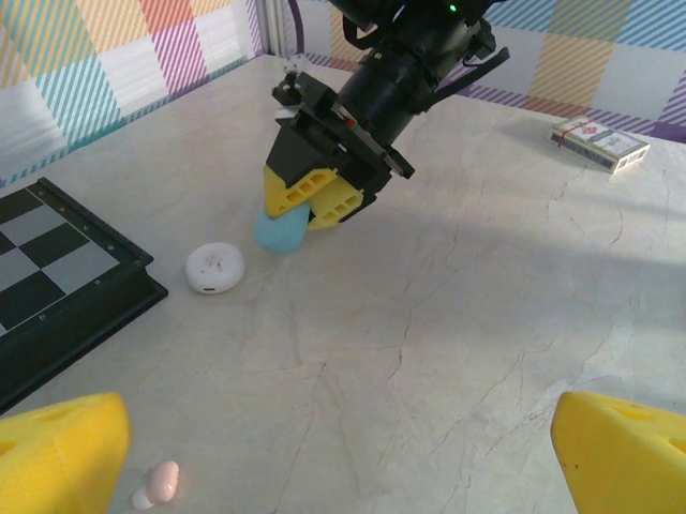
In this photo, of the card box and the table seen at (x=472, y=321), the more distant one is the card box.
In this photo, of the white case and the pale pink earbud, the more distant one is the white case.
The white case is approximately 1.8 inches in width.
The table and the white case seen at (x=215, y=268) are 8.1 inches apart.
